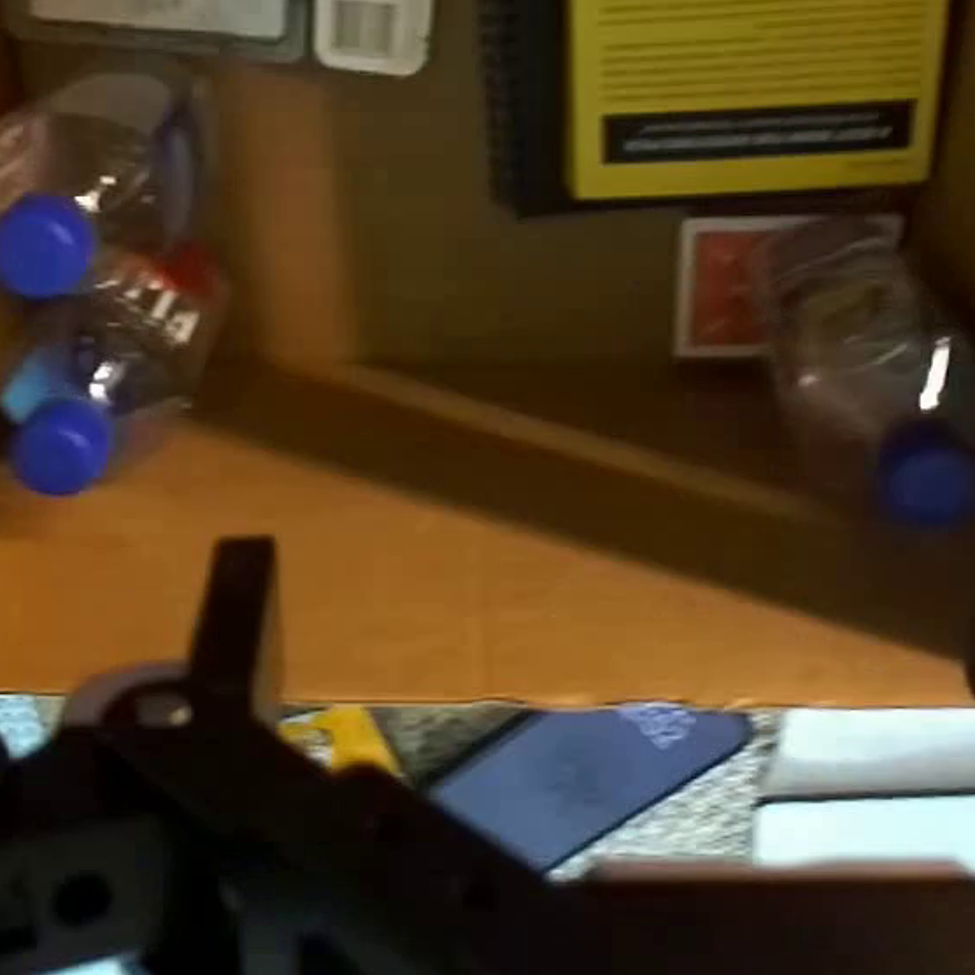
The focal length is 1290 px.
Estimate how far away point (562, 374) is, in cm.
59.6
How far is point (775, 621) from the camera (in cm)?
41.3
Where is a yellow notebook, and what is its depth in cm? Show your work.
Location: (765, 6)
Edges: (477, 25), (951, 25)
Span in the image = 951 - 477 = 474 px
Real span ~ 18.2 cm
Distance from the camera = focal length * real span / span in the image = 1290 * 18.2 / 474 = 49.5 cm
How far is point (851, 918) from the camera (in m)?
0.092
